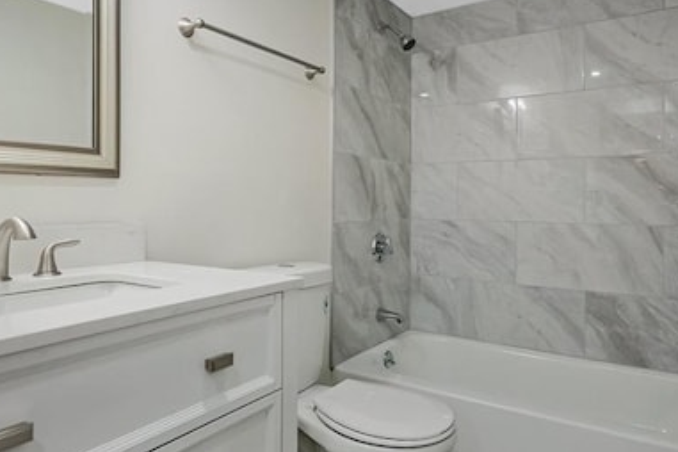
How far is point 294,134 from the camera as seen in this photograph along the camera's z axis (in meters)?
2.05

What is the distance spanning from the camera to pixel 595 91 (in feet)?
7.50

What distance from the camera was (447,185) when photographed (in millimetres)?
2730

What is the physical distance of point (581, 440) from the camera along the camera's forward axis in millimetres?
1688

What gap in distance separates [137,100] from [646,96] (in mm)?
2210

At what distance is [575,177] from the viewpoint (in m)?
2.35

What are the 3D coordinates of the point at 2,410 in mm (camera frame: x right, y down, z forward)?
(-441, 240, 643)

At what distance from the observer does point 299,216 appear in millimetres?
2092

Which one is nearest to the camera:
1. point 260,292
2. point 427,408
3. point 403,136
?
point 260,292

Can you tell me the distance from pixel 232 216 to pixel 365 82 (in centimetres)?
112

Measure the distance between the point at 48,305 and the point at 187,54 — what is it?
916 millimetres

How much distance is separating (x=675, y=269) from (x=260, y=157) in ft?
6.34

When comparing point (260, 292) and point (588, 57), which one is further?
point (588, 57)

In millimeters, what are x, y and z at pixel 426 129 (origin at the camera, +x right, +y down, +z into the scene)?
(525, -588, 2792)

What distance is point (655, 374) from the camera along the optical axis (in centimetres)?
216

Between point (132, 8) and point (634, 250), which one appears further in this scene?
point (634, 250)

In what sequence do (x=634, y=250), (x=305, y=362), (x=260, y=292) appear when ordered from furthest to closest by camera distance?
(x=634, y=250) > (x=305, y=362) > (x=260, y=292)

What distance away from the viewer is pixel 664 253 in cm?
217

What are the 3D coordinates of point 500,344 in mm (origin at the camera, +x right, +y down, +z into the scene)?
(877, 632, 2574)

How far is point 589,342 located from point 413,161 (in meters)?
1.35

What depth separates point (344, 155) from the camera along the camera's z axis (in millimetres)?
2290

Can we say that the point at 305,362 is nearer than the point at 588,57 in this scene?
Yes

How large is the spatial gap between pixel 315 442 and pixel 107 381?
1.00m
